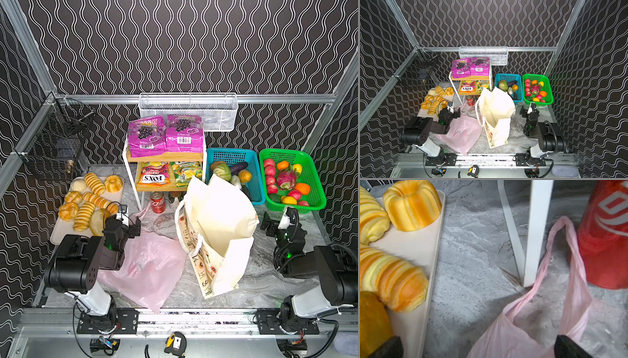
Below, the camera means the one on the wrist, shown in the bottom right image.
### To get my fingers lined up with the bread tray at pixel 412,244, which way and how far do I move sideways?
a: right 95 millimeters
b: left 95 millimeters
b

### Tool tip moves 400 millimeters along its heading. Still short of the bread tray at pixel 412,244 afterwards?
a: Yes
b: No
b

